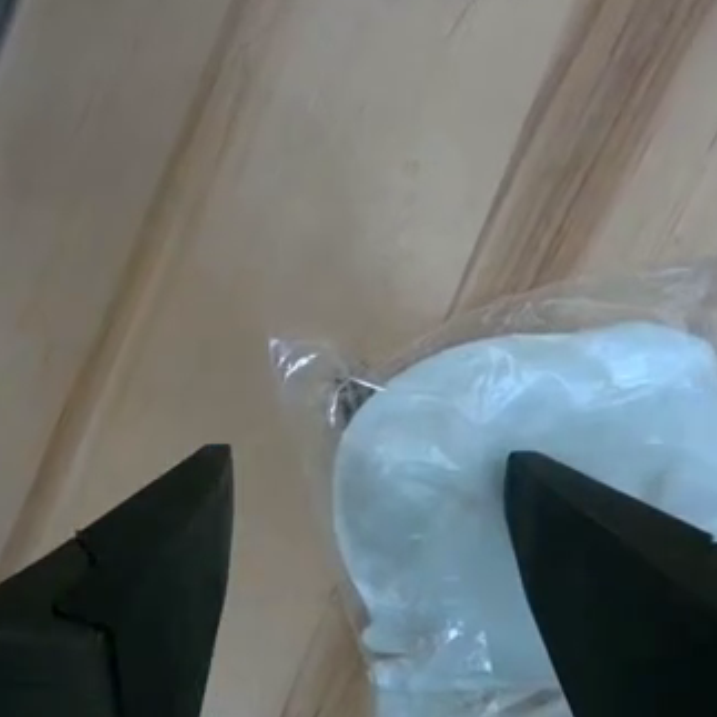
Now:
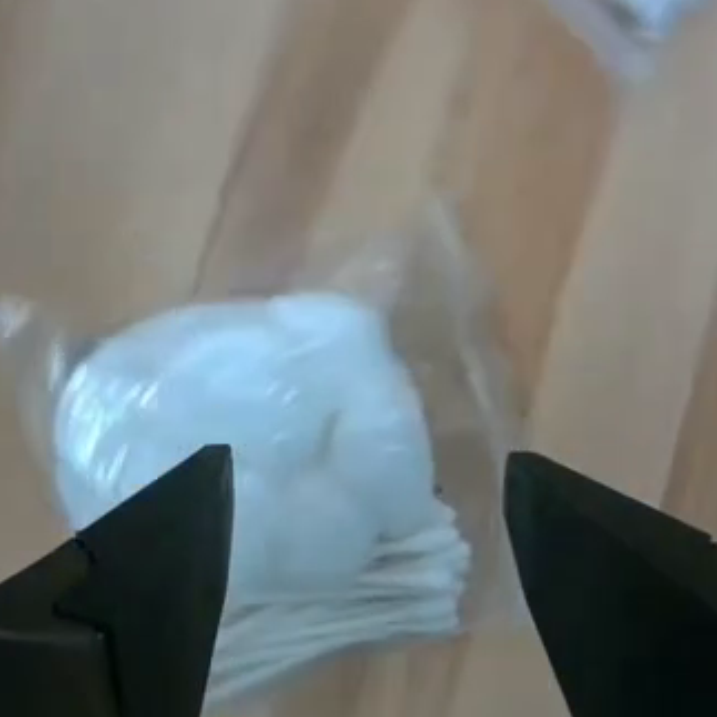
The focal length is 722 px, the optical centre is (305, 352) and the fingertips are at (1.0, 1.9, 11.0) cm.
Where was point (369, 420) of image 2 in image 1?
[707, 484]
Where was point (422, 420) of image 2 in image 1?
out of view
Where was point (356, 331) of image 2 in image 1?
[694, 376]
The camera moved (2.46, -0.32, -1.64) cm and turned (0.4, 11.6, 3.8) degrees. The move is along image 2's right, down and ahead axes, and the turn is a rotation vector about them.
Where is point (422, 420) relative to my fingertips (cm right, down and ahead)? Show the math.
Same point in image 1: out of view, so can't triangulate
Estimated depth ≈ 15.5 cm
Right of the camera = (x − centre x) × depth / focal length = (422 − 305) × 15.5 / 722 = 2.5 cm
Down from the camera = (y − centre y) × depth / focal length = (420 − 352) × 15.5 / 722 = 1.5 cm
Offset = (right, down, depth) − fingertips = (2.5, 1.5, 15.5) − (1.0, 1.9, 11.0) = (1.5, -0.4, 4.5) cm
Between the fingers? no
